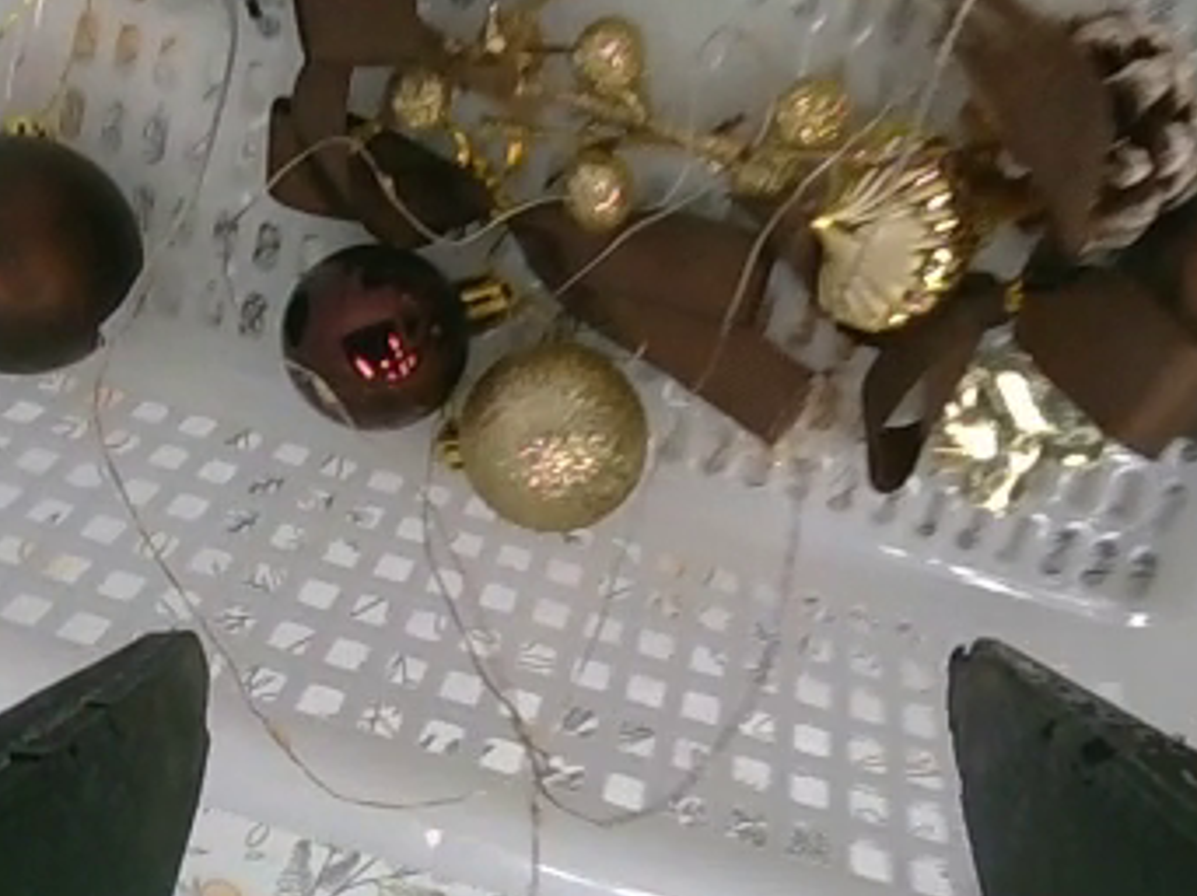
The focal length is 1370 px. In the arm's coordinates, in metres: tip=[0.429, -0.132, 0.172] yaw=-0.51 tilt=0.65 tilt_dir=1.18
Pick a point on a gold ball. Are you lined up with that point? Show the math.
Gold ball: pixel (558, 418)
Spot straight below the gripper: (640, 450)
Gap right in the picture ≈ -0.015 m
Gap up in the picture ≈ 0.006 m
Picture right, in the arm's axes = (cos(yaw), sin(yaw)) = (cos(-0.51), sin(-0.51)) = (0.873, -0.488)
Picture up, in the arm's axes = (-sin(yaw), cos(yaw)) = (0.488, 0.873)
Move = gap right × picture right + gap up × picture up = -0.015 × (0.873, -0.488) + 0.006 × (0.488, 0.873) = (-0.010, 0.013) m
Target = tip + move = (0.429, -0.132) + (-0.010, 0.013) = (0.419, -0.119) m
Length of the move = √((-0.010)² + 0.013²) = 0.016 m
Lined up (within 0.02 m)? 0.016 < 0.02, so yes
